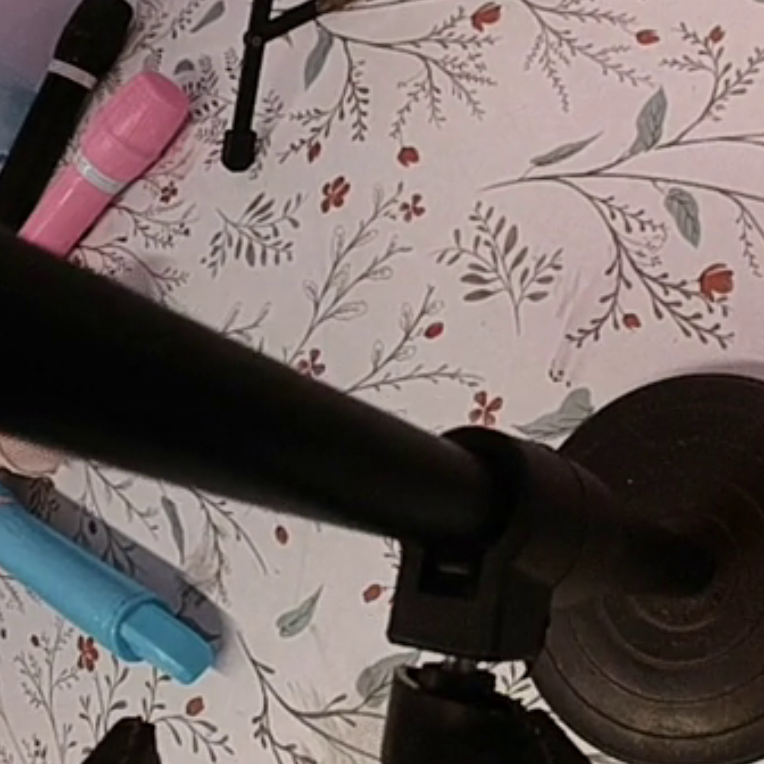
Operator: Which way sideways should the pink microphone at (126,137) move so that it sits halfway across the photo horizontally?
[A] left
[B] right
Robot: [B]
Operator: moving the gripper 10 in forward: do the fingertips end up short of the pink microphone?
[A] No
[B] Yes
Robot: [B]
